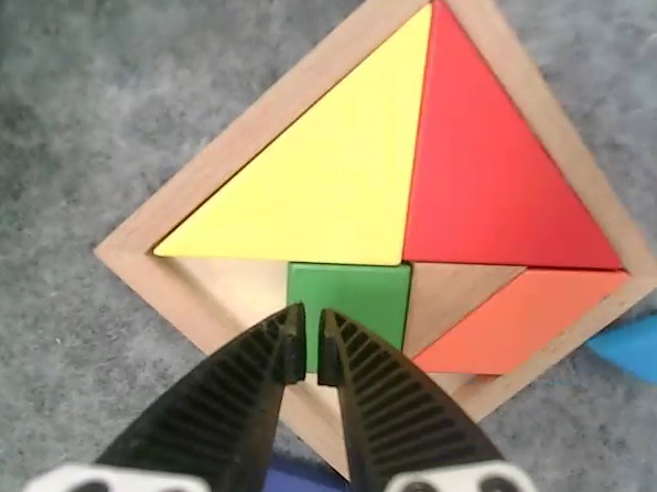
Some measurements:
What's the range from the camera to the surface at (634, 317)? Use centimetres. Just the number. 16.7
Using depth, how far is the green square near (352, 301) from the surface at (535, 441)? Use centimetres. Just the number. 9.3
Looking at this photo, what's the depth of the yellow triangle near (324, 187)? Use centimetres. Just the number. 13.4
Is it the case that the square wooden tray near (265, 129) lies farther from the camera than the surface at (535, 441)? no
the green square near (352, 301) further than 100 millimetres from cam yes
